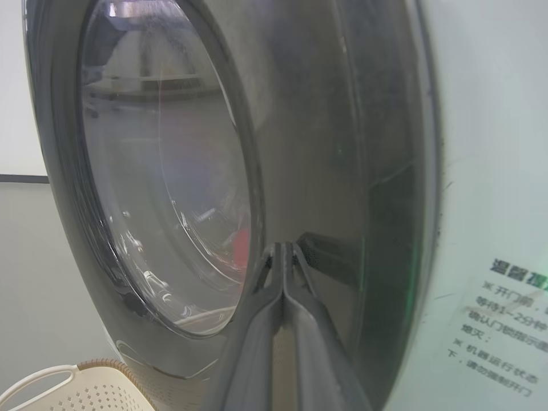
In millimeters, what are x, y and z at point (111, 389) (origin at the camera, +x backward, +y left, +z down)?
(-402, 238, 269)

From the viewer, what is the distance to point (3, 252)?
843 mm

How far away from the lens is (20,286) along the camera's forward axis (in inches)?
28.29

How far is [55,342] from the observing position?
583mm

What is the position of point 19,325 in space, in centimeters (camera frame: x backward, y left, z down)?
(-61.1, 57.6, 27.1)

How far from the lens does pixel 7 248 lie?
2.820 feet

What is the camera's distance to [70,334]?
1.990 feet

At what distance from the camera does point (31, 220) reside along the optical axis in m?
1.02

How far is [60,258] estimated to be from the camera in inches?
33.01

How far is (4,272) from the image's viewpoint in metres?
0.76

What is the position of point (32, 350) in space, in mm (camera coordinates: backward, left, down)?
(-559, 500, 300)

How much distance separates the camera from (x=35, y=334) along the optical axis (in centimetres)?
59.4
